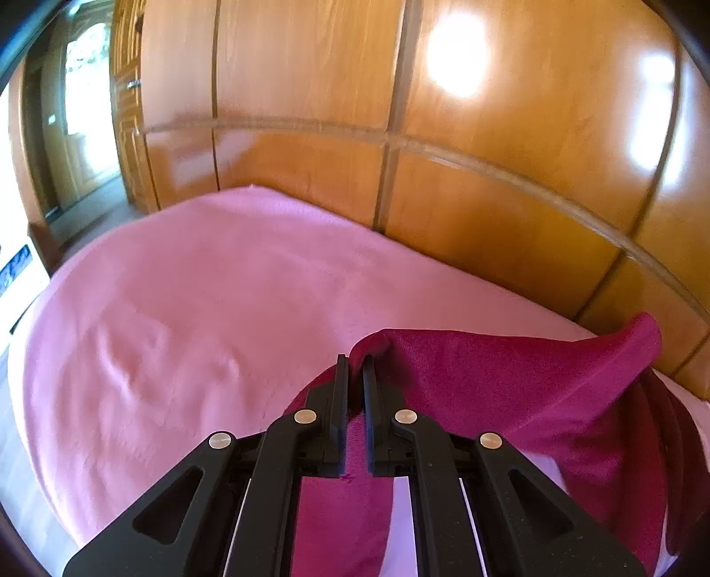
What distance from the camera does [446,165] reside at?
0.327 metres

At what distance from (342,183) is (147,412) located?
0.410 meters

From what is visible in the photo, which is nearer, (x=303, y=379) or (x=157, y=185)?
(x=303, y=379)

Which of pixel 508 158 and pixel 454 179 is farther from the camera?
pixel 454 179

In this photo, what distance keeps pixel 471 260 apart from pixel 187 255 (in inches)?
15.99

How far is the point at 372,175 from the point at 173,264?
1.011 ft

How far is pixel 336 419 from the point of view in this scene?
7.7 centimetres

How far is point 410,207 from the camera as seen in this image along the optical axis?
0.395 m

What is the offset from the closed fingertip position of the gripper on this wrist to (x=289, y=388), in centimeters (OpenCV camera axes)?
(-4.9, 3.6, 6.6)

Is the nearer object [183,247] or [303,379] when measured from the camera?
[303,379]

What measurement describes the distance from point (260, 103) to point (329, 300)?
1.256 feet

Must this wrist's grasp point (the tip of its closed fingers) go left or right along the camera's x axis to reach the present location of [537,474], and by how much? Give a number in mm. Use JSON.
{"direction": "right", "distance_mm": 47}

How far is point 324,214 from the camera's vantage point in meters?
0.404

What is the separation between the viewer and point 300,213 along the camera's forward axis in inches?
15.50

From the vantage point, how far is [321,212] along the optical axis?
15.91 inches

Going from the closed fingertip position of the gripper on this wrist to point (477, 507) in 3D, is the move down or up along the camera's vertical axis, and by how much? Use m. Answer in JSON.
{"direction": "down", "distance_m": 0.022}

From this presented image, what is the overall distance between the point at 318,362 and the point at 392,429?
0.493 ft

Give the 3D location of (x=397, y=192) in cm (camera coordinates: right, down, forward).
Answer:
(6.5, -15.7, 38.8)

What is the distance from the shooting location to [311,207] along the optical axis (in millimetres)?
411

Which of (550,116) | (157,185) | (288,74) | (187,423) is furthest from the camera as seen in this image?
(157,185)

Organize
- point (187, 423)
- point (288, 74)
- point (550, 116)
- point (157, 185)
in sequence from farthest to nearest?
1. point (157, 185)
2. point (288, 74)
3. point (550, 116)
4. point (187, 423)

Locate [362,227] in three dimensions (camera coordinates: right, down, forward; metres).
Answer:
(0.011, -0.100, 0.392)

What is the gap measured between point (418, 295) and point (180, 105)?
65.6cm

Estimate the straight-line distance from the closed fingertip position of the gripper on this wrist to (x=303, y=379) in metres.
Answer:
0.088

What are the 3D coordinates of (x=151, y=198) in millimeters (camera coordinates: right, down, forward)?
(-718, -346, 721)

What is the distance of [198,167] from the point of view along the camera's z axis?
0.528 metres

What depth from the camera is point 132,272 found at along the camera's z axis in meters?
0.255
